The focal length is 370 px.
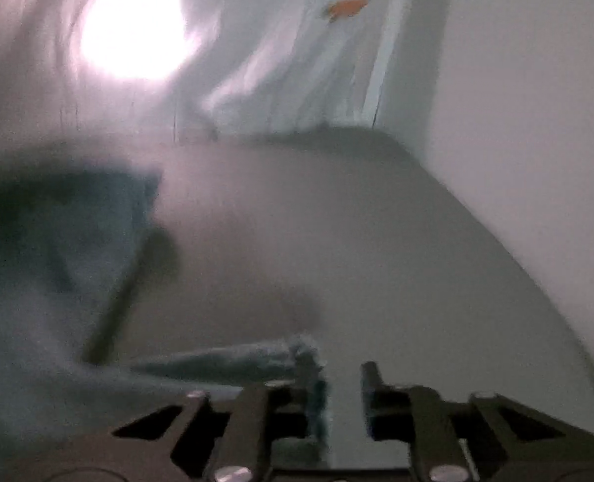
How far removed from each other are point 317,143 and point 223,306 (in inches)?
12.23

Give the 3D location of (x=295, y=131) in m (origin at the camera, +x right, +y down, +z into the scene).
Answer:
(-0.005, -0.158, 0.514)

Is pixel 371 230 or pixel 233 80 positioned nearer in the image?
pixel 371 230

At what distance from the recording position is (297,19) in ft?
1.422

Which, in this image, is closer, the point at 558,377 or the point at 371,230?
the point at 558,377

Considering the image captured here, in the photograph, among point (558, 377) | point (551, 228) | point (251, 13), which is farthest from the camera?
point (251, 13)

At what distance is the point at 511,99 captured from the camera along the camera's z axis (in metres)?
0.345

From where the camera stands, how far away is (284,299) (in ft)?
0.759

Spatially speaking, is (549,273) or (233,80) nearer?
(549,273)

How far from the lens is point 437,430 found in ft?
0.212

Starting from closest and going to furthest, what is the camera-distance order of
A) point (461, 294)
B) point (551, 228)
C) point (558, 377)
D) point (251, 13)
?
1. point (558, 377)
2. point (461, 294)
3. point (551, 228)
4. point (251, 13)

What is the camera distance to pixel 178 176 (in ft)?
1.181

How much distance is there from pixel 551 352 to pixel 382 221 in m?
0.179

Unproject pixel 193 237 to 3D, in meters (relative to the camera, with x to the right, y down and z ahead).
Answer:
(-0.080, -0.004, 0.278)

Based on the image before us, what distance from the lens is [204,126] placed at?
492 millimetres

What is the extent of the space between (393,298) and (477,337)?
6.3 centimetres

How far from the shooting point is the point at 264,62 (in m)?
0.458

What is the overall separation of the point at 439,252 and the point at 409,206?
7.6 centimetres

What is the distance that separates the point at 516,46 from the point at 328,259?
328 mm

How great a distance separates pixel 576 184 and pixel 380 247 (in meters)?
0.216

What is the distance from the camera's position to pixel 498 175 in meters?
0.381

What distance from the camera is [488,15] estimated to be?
34.2 centimetres

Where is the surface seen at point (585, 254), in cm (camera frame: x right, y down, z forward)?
(27.8, 0.5, 27.8)
